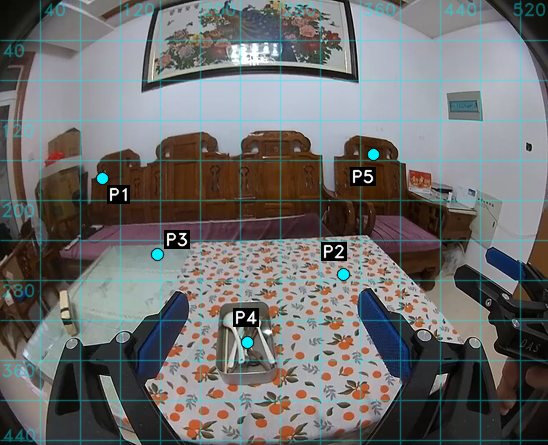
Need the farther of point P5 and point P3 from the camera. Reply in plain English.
That's point P5.
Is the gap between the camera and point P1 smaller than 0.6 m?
No.
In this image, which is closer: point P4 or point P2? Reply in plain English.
It's point P4.
